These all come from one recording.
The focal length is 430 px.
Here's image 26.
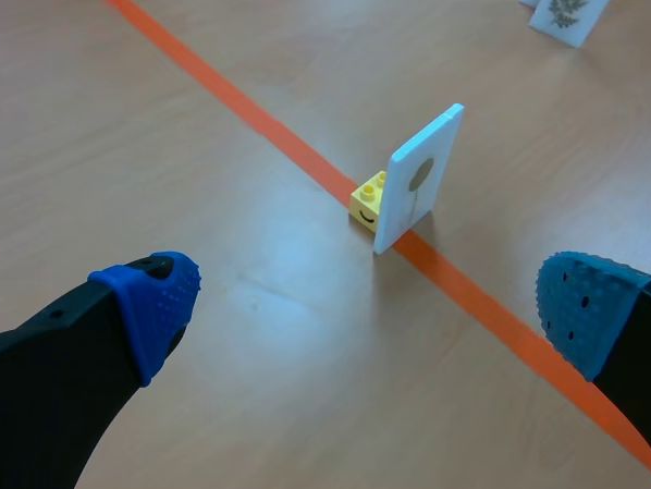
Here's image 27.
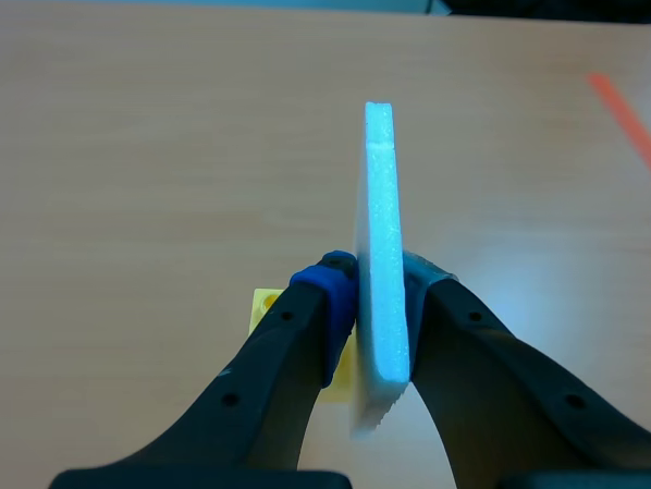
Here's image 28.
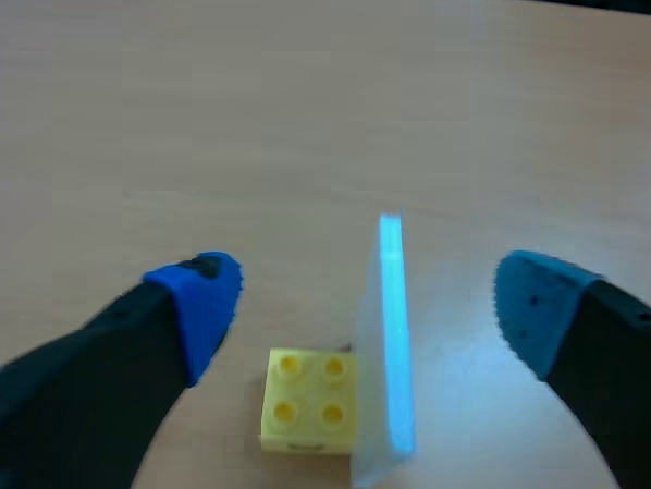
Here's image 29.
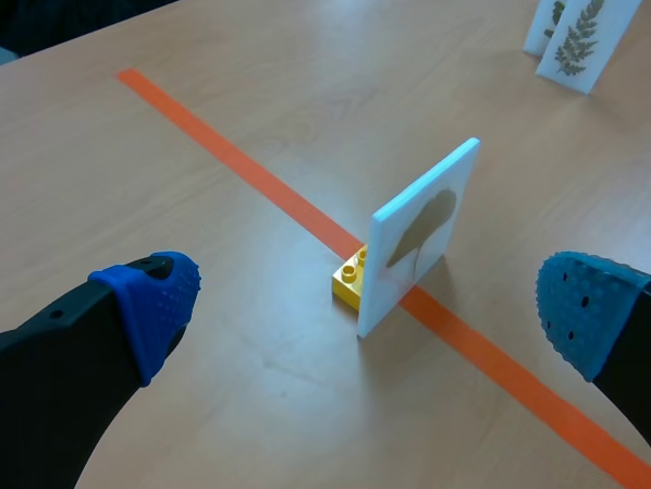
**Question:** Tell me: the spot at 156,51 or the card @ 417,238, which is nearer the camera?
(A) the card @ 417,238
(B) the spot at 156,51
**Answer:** (A)

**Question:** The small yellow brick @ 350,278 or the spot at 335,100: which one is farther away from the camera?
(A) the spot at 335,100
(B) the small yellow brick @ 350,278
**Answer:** (A)

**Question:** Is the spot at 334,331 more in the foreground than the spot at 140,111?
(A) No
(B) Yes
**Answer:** (B)

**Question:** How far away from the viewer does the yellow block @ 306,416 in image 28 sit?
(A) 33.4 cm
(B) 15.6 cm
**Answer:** (B)

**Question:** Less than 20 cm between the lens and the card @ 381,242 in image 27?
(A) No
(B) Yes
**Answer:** (B)

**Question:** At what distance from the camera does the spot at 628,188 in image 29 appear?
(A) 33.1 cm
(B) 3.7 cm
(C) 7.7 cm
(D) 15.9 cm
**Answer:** (A)

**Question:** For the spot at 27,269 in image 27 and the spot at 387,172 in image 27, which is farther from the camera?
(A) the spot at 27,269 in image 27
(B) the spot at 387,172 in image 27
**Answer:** (A)

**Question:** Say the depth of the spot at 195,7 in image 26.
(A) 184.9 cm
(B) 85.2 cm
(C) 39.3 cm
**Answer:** (C)

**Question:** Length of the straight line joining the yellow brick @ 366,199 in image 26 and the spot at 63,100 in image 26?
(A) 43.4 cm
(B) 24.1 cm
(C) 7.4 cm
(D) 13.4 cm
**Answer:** (B)

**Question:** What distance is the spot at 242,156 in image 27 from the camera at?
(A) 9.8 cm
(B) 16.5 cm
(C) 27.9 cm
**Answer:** (C)

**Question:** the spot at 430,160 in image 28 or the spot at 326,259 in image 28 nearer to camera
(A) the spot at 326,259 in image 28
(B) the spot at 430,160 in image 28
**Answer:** (A)

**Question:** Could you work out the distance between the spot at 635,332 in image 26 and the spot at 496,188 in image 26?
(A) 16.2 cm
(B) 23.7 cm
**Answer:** (B)

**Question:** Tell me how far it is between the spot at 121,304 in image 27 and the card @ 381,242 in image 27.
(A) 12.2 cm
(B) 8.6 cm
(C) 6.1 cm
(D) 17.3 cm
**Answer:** (D)

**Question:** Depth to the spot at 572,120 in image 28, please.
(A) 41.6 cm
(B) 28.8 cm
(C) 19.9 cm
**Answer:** (B)

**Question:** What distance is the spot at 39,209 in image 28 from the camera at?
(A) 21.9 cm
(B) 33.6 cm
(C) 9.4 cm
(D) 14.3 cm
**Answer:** (A)

